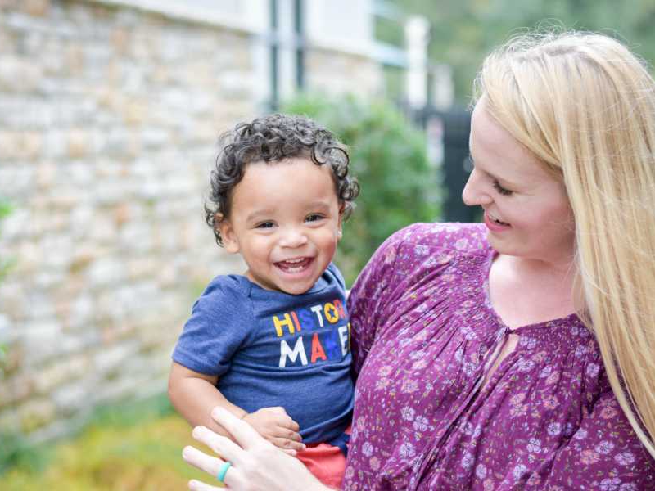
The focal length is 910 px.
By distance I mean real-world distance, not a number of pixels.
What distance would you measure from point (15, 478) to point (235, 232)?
311 cm

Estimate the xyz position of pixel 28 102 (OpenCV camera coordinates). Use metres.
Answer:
(-1.73, -0.83, 5.23)

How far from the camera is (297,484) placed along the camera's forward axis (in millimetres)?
2019

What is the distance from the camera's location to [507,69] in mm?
1975

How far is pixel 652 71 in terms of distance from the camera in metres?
2.47

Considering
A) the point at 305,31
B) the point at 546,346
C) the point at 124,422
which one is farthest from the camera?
the point at 305,31

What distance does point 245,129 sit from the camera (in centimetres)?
230

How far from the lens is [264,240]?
220cm

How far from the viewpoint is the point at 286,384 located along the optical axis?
225cm

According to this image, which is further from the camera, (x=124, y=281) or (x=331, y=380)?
(x=124, y=281)

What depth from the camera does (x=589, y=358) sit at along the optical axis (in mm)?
1925

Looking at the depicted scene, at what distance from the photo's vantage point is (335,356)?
2.34 meters

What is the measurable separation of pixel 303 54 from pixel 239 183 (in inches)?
270

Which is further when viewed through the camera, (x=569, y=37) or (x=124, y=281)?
(x=124, y=281)

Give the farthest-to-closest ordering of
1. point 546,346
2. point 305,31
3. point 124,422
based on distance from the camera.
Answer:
point 305,31 > point 124,422 > point 546,346

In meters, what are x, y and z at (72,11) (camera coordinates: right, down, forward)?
(-1.57, -1.44, 5.57)

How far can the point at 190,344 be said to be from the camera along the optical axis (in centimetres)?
218

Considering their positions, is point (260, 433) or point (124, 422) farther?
point (124, 422)

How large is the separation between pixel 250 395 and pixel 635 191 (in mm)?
1018

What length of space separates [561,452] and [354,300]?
0.77m

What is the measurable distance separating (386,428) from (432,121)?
26.7 feet

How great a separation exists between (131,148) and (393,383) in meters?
4.54

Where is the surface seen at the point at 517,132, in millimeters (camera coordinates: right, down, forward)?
(394, -233, 1884)
